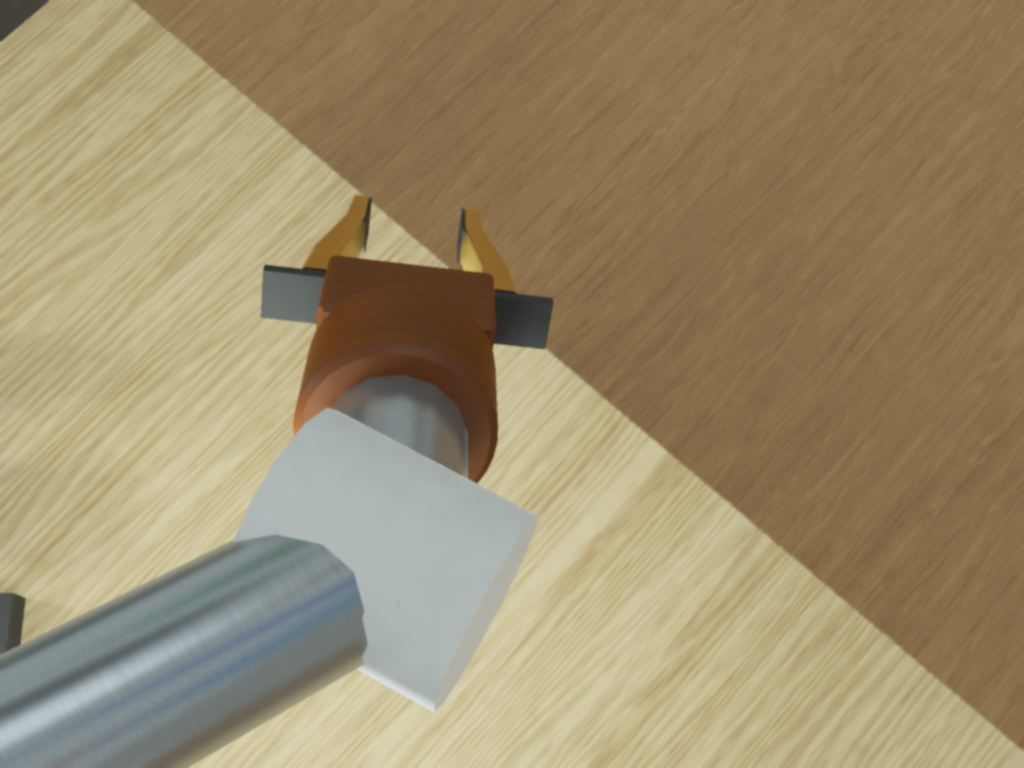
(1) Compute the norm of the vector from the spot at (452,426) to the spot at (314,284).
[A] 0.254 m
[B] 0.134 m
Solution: B
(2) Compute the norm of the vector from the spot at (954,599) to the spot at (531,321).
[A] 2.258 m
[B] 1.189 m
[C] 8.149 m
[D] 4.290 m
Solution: B
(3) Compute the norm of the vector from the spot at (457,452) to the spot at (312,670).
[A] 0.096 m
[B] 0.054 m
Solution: A
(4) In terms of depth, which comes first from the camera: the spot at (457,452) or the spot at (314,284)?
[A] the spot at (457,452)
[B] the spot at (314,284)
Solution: A
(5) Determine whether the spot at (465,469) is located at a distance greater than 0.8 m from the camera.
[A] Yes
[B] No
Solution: B
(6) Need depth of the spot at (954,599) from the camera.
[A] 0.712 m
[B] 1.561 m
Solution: B
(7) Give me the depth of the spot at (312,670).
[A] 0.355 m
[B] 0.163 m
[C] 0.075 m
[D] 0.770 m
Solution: A
